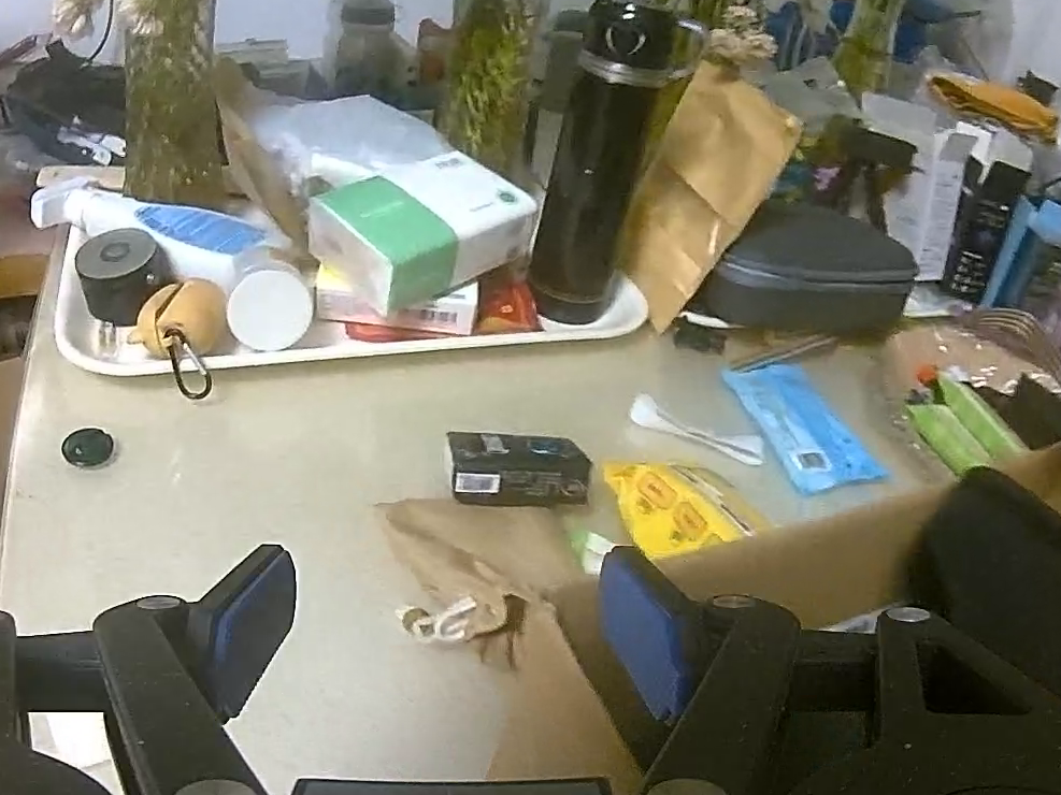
**Question:** Estimate how far the blue packet at (811, 442) lies from the cardboard box at (864, 553) in the physical scene. Roughly is fine.
**Answer:** The 3D distance between the cardboard box at (864, 553) and the blue packet at (811, 442) comes to 300 millimeters.

**Question:** Estimate how far the tall black flask at (626, 63) lies from the small black carton at (495, 471) in the physical scene. Roughly is fine.
**Answer:** The 3D distance between the small black carton at (495, 471) and the tall black flask at (626, 63) comes to 269 millimeters.

**Question:** Give the true size of the small black carton along its longest axis. Roughly is fine.
**Answer:** Measured along its longest side, the small black carton is about 73 millimeters.

